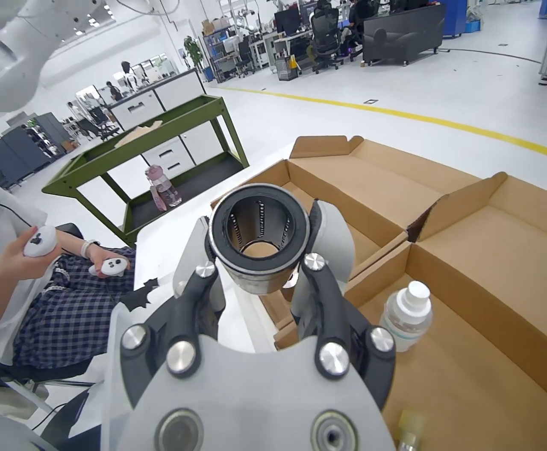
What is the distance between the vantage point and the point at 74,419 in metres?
0.500

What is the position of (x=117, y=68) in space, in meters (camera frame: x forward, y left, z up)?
(4.954, 3.798, 3.811)

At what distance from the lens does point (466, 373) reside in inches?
7.63

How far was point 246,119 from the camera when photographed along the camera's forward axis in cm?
309.9

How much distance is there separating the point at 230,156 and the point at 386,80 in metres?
2.711

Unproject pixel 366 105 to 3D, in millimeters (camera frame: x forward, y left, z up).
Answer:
(2206, -1117, 1242)

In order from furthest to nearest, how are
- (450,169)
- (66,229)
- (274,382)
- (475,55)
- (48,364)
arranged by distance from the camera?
(475,55), (66,229), (48,364), (450,169), (274,382)

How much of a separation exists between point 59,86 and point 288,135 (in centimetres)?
628.6

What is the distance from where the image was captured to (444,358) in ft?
0.690

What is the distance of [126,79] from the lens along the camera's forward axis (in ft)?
15.611

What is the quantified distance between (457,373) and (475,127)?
1980 millimetres

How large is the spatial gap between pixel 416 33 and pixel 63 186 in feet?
14.040

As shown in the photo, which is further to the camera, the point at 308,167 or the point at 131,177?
the point at 131,177

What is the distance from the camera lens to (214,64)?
5.261 meters

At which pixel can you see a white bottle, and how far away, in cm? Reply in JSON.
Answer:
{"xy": [405, 318], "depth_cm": 16.8}

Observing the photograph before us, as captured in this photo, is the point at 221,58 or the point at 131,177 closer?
the point at 131,177

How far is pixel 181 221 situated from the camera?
58.7 cm

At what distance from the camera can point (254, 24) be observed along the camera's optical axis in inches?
200.91
